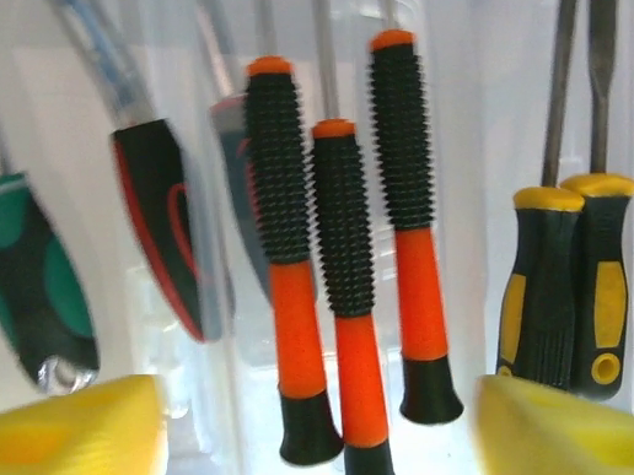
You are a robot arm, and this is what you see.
[INFO] gripper tip distance to the dark-handled screwdriver @ x=600, y=287: 8.2cm
